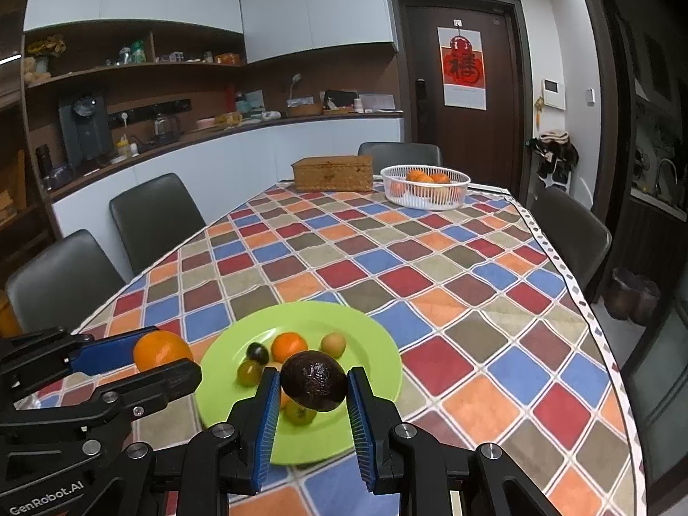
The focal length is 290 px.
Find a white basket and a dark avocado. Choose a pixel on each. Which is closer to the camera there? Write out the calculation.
White basket: at (433, 197), depth ≈ 69.2 cm
Dark avocado: at (312, 379), depth ≈ 10.8 cm
Comparison: 10.8 < 69.2
Closer: dark avocado
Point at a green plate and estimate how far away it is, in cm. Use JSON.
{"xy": [370, 347], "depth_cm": 31.3}
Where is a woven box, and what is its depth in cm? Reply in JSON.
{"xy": [318, 172], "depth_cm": 86.5}
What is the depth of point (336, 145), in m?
1.74
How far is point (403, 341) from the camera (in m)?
0.33
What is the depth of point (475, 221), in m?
0.61
